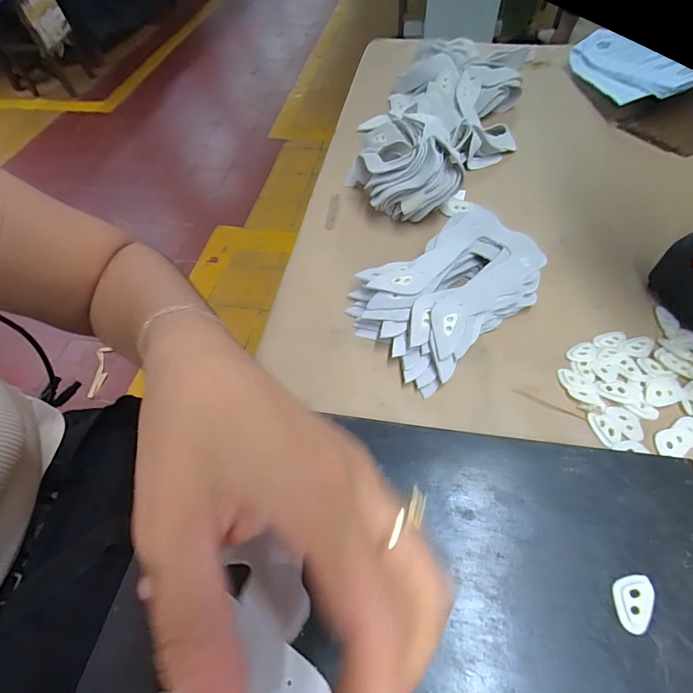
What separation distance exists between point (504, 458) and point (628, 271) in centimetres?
23.8

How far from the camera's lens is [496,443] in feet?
0.77

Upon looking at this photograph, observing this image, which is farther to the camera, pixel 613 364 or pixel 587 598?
pixel 613 364

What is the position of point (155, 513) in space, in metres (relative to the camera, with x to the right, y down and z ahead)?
(-0.053, 0.047, 0.107)

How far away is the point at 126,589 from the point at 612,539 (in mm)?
257

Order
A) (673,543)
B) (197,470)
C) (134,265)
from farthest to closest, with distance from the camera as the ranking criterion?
1. (134,265)
2. (673,543)
3. (197,470)

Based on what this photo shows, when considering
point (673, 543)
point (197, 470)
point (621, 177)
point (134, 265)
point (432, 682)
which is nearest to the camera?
point (197, 470)

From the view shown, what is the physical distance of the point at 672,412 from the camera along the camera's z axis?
10.26 inches

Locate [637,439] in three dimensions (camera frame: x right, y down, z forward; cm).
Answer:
(19.2, 6.1, 25.4)

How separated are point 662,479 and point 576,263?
0.21m

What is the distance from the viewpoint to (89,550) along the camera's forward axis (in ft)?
0.90

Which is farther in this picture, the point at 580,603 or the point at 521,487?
the point at 521,487

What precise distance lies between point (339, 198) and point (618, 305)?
11.07 inches

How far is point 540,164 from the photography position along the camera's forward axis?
43.3cm

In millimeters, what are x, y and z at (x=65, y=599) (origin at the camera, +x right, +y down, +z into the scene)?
(-189, 170, 258)

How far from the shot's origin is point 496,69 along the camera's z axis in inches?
18.17

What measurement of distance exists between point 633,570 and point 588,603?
0.098 ft

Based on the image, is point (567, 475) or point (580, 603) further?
point (567, 475)

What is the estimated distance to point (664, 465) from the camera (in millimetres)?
220

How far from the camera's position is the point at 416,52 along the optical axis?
57.0 centimetres

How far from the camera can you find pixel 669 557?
7.72 inches

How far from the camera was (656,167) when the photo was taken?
1.384 ft

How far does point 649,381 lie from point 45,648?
441 mm
